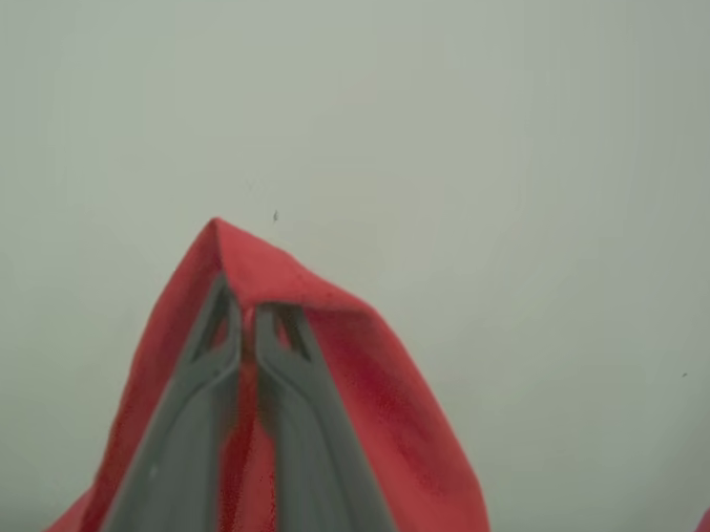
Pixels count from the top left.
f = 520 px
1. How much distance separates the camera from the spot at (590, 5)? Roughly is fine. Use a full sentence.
The spot at (590, 5) sits 40 centimetres from the camera.
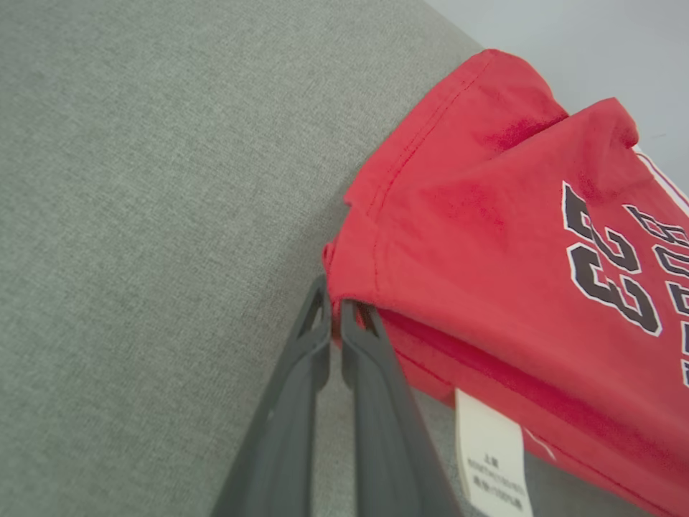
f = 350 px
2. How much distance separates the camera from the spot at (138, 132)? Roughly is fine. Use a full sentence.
The spot at (138, 132) sits 15 centimetres from the camera.
